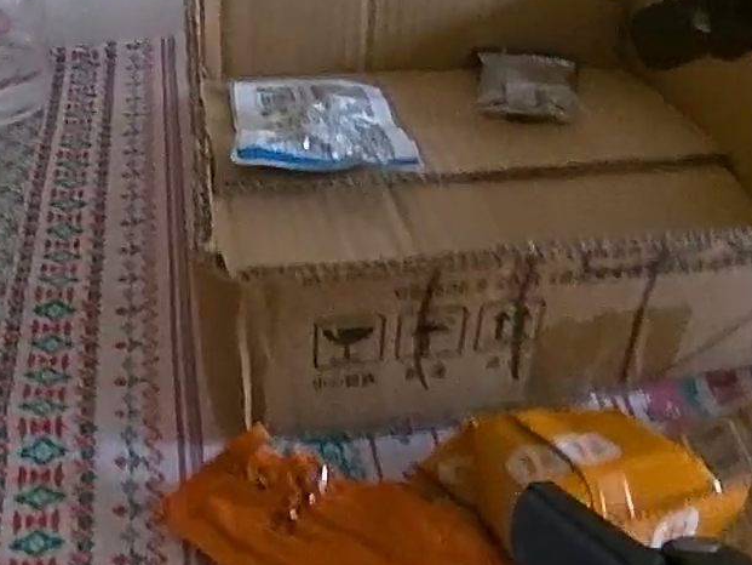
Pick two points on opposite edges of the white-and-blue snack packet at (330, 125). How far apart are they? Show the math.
Physical span ≈ 7.5 cm
Opposite edges: (233, 127), (399, 124)
Span in pixels = sqrt((399 - 233)^2 + (127 - 124)^2) = 166 px
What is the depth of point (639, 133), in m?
0.40
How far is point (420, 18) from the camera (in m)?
0.45
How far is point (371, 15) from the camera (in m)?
0.45
